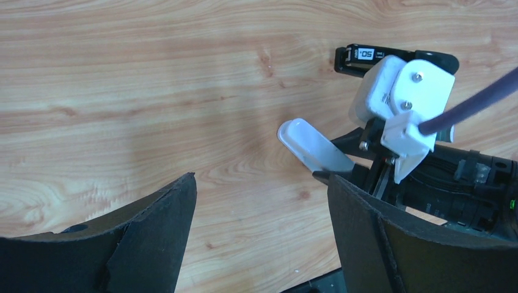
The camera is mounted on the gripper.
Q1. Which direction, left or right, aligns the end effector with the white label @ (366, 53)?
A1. Right

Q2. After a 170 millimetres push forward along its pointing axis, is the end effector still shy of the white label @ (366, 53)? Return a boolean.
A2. True

